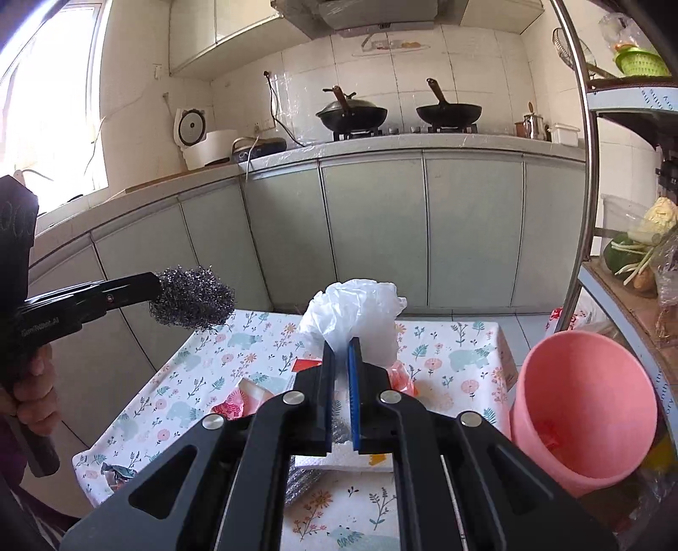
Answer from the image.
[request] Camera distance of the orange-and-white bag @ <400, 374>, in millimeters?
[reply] Maybe 288 millimeters.
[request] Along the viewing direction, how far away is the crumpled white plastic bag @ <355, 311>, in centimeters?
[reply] About 13 centimeters from the camera.
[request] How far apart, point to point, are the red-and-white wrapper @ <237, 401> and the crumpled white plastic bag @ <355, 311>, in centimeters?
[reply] The distance is about 23 centimeters.
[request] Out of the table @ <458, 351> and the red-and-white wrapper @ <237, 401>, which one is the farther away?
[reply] The table is further away.
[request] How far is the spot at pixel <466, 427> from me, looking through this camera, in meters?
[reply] About 0.06 meters.
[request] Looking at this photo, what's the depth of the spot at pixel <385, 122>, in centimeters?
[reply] I'd estimate 127 centimeters.
